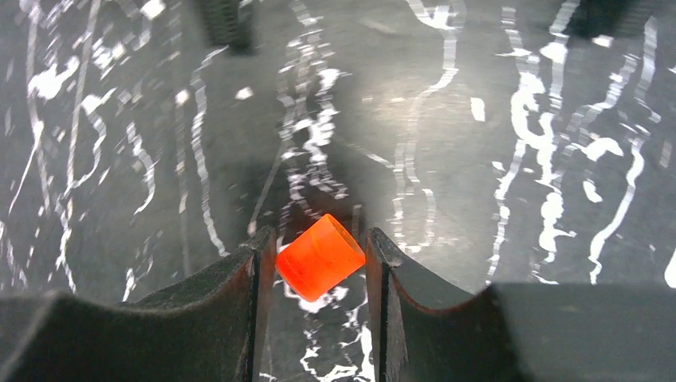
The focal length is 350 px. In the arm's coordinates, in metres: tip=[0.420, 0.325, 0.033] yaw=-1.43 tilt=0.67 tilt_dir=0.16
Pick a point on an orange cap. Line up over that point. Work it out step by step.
Orange cap: pixel (322, 258)
Spot straight below the gripper: (320, 235)
Offset right in the image ≈ 0.001 m
Offset up in the image ≈ -0.006 m
Image right, in the arm's axes = (cos(yaw), sin(yaw)) = (cos(-1.43), sin(-1.43)) = (0.140, -0.990)
Image up, in the arm's axes = (-sin(yaw), cos(yaw)) = (0.990, 0.140)
Move = offset right × image right + offset up × image up = 0.001 × (0.140, -0.990) + (-0.006) × (0.990, 0.140) = (-0.006, -0.002) m
Target = tip + move = (0.420, 0.325) + (-0.006, -0.002) = (0.414, 0.323) m
Distance to move = √((-0.006)² + (-0.002)²) = 0.006 m
Already lined up (within 0.02 m)? 0.006 < 0.02, so yes
